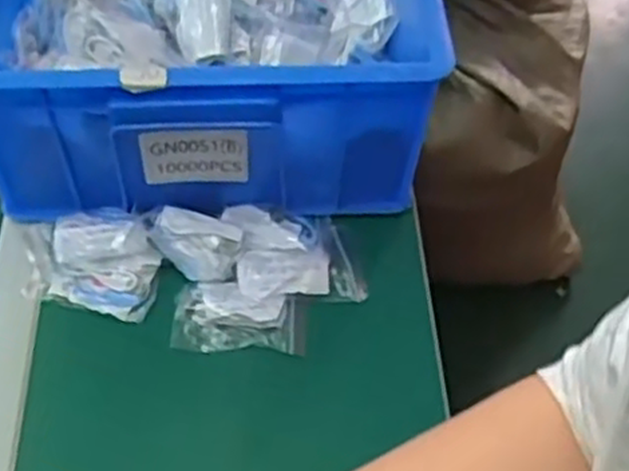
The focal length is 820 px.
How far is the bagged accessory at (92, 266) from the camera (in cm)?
63.3
